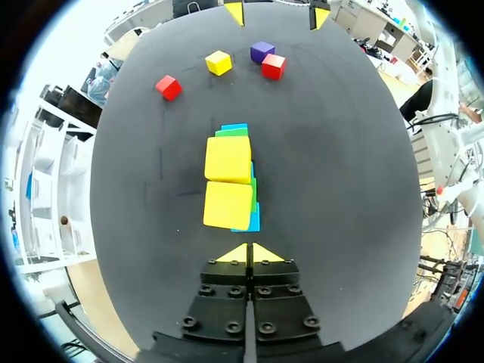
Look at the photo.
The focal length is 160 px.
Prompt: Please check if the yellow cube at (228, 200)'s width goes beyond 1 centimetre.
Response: Yes.

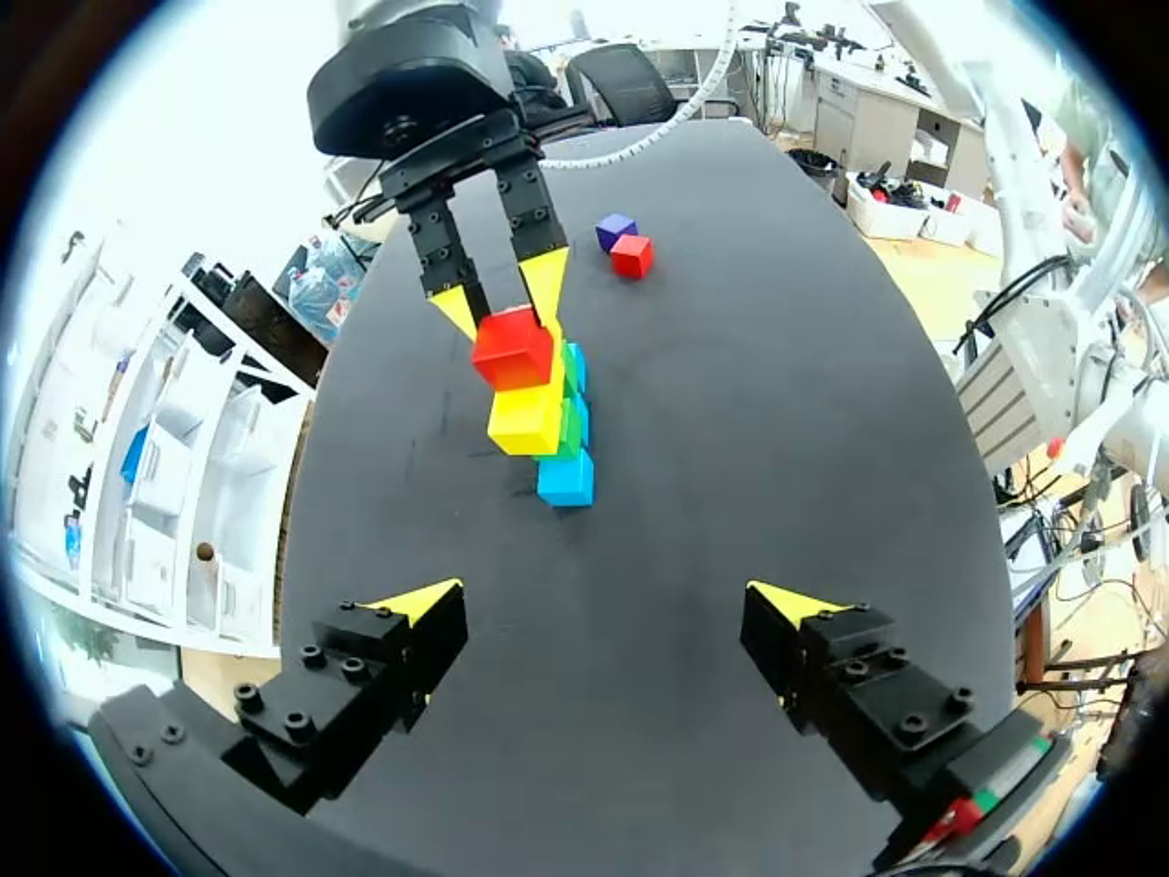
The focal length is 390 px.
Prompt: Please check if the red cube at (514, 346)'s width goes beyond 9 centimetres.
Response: No.

